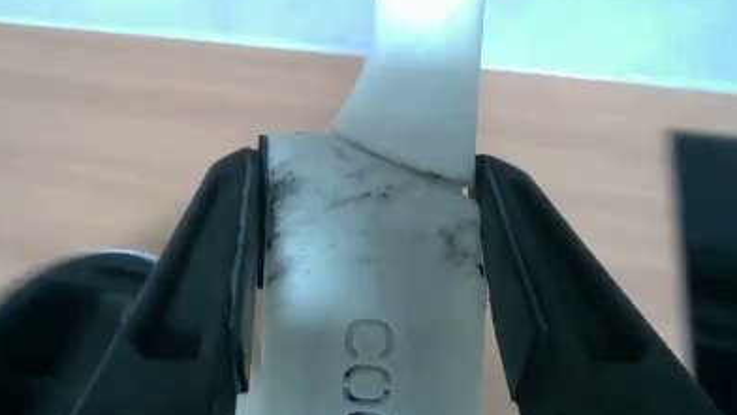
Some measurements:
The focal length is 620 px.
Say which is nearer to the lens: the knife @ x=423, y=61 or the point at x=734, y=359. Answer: The knife @ x=423, y=61 is nearer.
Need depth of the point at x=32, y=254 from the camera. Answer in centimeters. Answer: The point at x=32, y=254 sits about 62.7 cm away.
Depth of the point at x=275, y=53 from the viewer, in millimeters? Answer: Maybe 805 mm.
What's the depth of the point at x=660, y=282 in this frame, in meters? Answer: 0.579 m or so.
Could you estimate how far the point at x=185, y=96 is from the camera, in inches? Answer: Depth: 30.6 in.
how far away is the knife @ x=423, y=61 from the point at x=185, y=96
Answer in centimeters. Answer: The distance is about 70.4 cm.
